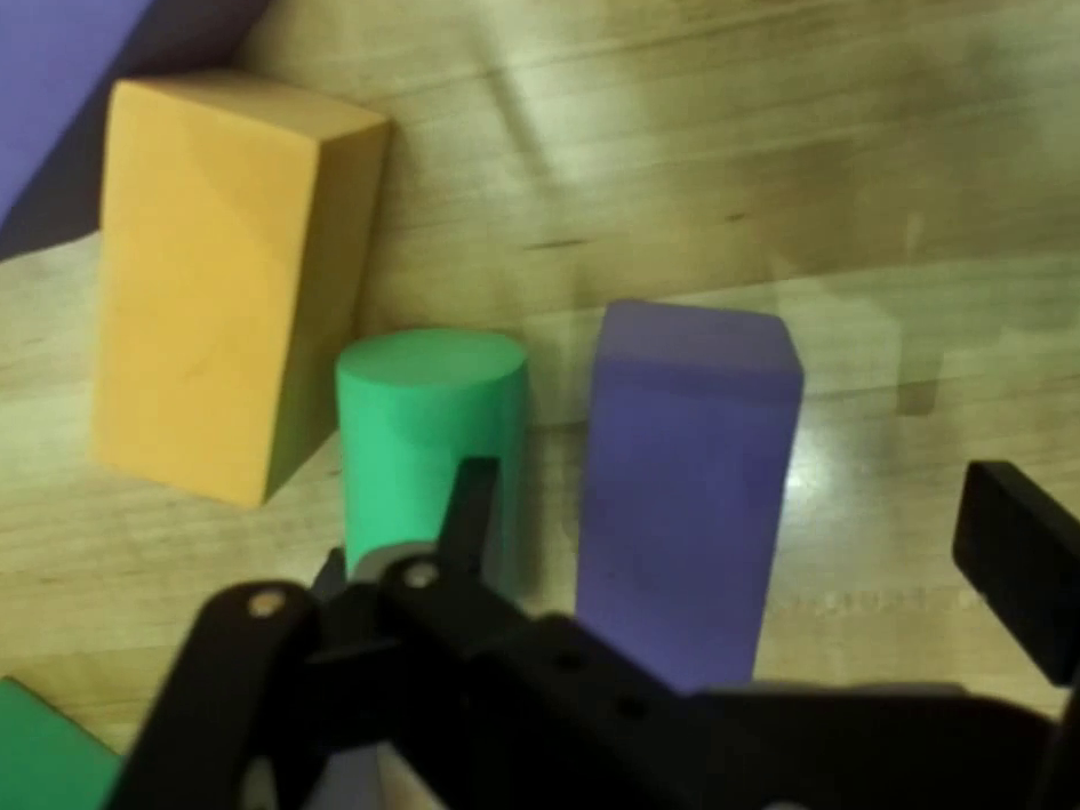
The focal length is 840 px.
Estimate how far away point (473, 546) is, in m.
0.124
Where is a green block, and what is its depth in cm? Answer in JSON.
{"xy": [12, 760], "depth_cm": 22.3}
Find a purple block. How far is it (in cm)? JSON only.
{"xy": [697, 368], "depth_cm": 14.2}
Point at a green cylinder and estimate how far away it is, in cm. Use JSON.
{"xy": [428, 383], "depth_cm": 15.4}
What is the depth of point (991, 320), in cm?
17.4
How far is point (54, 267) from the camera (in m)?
0.195
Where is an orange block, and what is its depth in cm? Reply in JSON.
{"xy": [245, 160], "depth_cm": 14.2}
